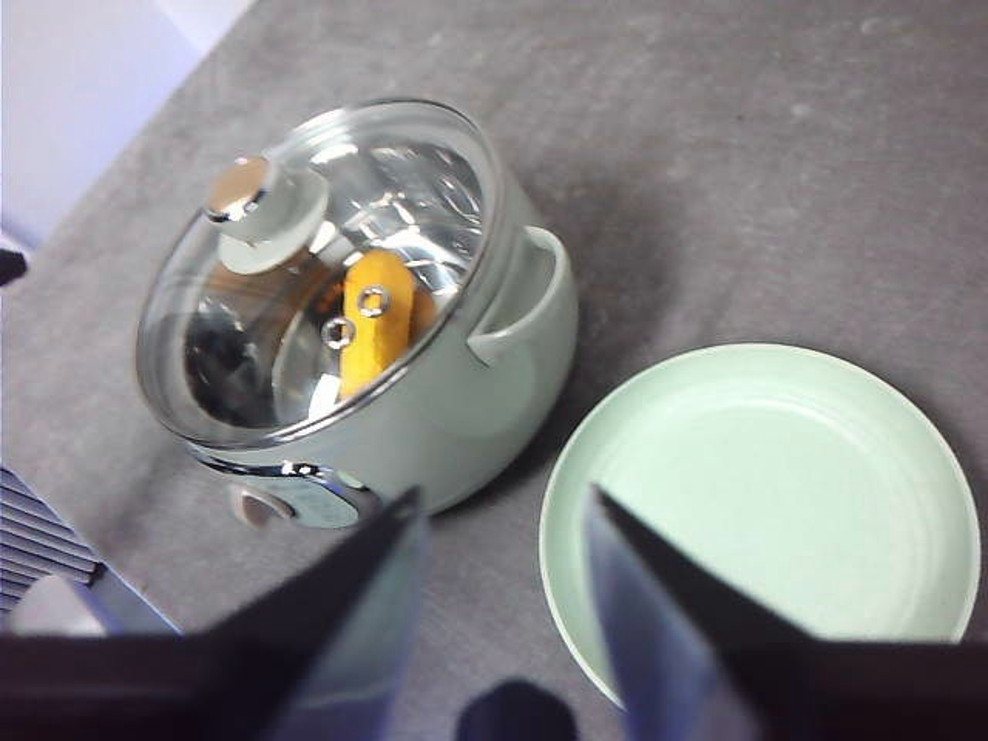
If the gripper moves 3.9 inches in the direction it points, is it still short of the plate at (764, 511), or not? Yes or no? Yes.
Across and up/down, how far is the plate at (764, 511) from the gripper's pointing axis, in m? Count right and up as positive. (0.133, -0.125)
